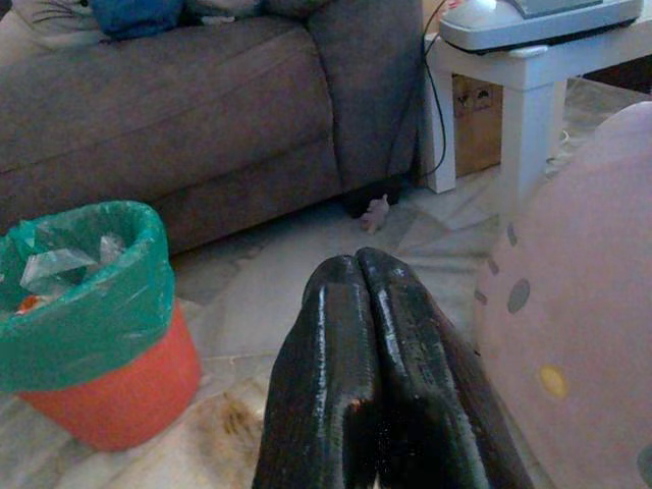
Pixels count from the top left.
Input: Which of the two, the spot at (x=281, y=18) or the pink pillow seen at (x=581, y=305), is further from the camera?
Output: The spot at (x=281, y=18) lies farther out.
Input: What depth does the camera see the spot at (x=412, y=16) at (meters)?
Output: It's roughly 0.784 meters from the lens.
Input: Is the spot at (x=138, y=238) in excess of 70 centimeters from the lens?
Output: no
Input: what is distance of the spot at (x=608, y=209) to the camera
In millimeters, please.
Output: It's about 406 millimeters away.
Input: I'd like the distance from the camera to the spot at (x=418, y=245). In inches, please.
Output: Estimated at 33.7 inches.
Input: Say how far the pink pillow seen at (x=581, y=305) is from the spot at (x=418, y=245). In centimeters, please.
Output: Approximately 47.0 centimeters.
